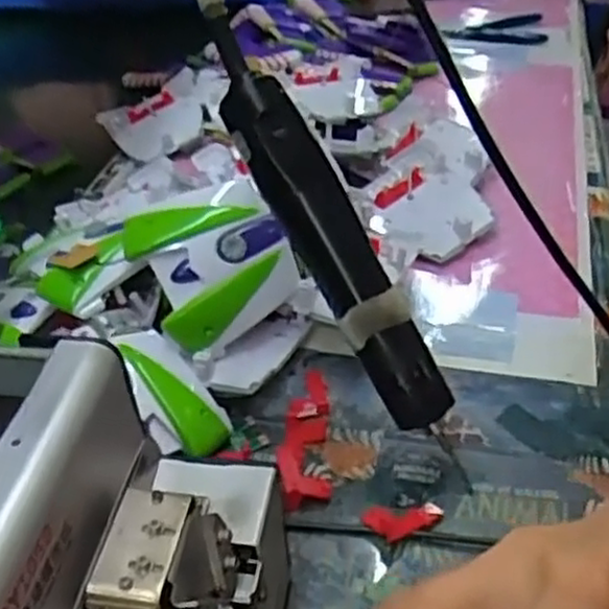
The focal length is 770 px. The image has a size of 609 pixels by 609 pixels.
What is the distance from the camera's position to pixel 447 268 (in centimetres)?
56.5

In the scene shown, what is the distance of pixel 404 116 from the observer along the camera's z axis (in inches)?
26.69

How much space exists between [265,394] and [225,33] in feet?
0.68

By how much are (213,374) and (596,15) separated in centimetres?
108.0

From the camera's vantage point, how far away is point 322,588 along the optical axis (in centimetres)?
36.7

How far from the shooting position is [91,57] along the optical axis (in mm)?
1170

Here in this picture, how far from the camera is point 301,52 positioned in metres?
0.80

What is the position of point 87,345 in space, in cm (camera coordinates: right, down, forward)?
(-8.2, 1.5, 29.0)

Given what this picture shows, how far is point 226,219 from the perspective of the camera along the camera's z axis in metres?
0.46

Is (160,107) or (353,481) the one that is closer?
(353,481)

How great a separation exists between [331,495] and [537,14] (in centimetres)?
72.5

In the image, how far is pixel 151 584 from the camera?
0.26 m

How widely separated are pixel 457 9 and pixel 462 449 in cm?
70.1

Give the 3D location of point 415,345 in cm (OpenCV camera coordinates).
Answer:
(5.6, 2.1, 39.3)

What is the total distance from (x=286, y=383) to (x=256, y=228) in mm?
97

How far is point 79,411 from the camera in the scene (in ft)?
0.89

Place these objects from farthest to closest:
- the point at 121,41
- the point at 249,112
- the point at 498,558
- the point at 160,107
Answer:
the point at 121,41 > the point at 160,107 > the point at 249,112 > the point at 498,558

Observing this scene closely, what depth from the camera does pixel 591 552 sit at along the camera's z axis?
0.22 metres

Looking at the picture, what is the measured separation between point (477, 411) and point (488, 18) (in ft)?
2.12

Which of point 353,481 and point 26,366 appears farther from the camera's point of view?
point 353,481

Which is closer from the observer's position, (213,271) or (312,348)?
(213,271)

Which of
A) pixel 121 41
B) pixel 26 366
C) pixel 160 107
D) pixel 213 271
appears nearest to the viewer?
pixel 26 366

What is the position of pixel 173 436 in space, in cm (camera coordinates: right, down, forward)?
(-7.1, 7.1, 41.8)
